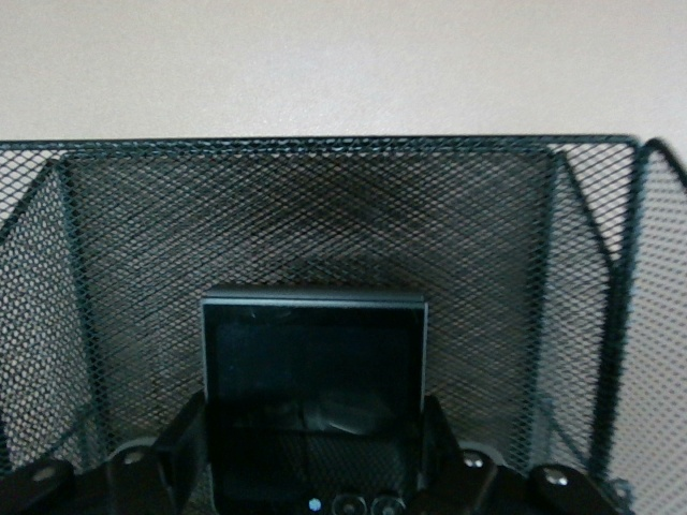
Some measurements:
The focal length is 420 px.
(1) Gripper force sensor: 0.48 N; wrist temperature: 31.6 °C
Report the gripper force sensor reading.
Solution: The gripper force sensor reads 0.48 N.
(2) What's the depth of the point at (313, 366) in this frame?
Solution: ~13.6 cm.
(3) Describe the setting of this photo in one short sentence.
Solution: A dark wire mesh basket stands against a plain, pale surface.
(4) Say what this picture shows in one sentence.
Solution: A squarish black device with a glossy dark front sits between black gripper parts, in front of a dark wire mesh basket and a pale background.
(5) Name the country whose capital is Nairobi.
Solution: Kenya
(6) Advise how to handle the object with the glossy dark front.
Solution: Grip gently by its edges, avoiding the glossy front.
